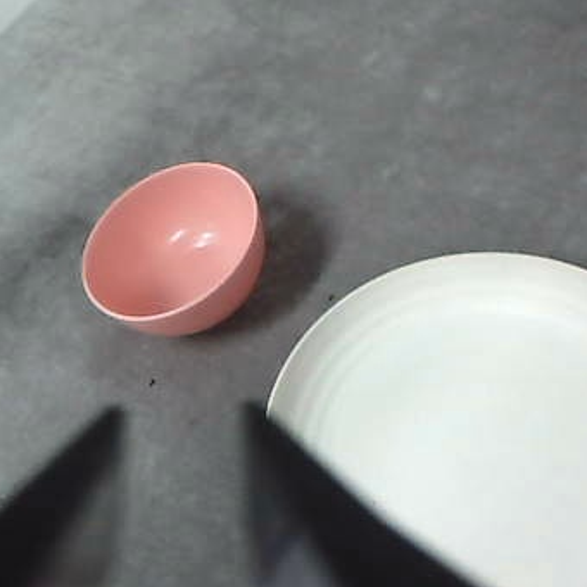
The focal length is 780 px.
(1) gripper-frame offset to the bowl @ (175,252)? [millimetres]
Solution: Measured from the fingertips in the tool frame, the bowl @ (175,252) lies 3 mm to the left, 128 mm down and 391 mm forward.
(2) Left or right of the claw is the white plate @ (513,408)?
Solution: The white plate @ (513,408)? right.
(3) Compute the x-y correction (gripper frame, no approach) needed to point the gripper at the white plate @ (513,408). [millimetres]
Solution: The gripper should go 160 mm to the right and 138 mm down.
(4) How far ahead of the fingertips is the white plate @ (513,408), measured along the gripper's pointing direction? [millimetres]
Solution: About 217 mm, forward only.
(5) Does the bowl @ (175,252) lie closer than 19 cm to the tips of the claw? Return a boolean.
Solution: False
